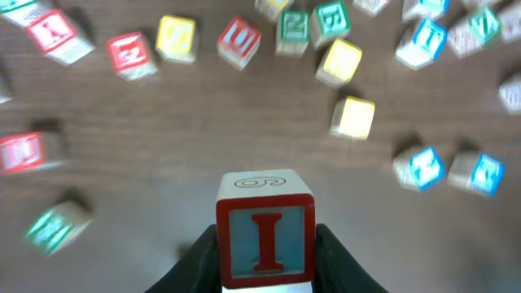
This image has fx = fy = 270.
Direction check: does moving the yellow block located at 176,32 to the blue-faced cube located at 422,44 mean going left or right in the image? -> Right
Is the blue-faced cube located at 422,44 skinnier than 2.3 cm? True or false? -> False
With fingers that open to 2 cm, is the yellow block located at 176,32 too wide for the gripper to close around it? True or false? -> True
